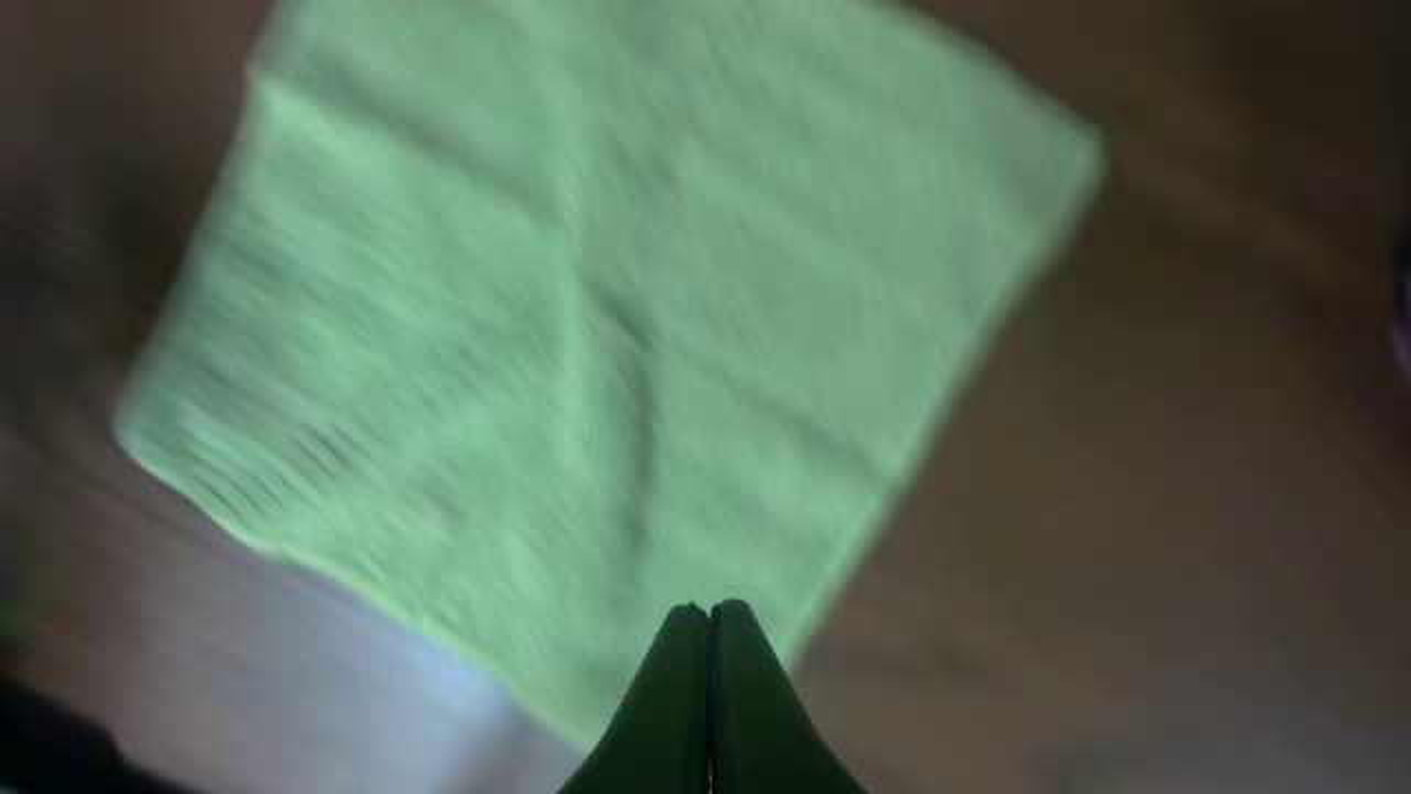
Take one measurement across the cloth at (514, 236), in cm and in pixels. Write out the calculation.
Physical size ≈ 30.0 cm
Edge pixels: (255, 79), (907, 475)
Apparent size = √((907 - 255)² + (475 - 79)²) = 763 px
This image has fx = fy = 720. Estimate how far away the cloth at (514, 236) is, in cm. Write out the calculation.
Distance from the camera = focal length · physical size / apparent size = 720 · 30.0 / 763 = 28.3 cm
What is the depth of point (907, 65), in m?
0.26
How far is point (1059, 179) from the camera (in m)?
0.26
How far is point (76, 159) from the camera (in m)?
0.29
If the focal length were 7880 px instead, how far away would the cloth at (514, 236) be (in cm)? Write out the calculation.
Distance from the camera = focal length · physical size / apparent size = 7880 · 30.0 / 763 = 309.8 cm
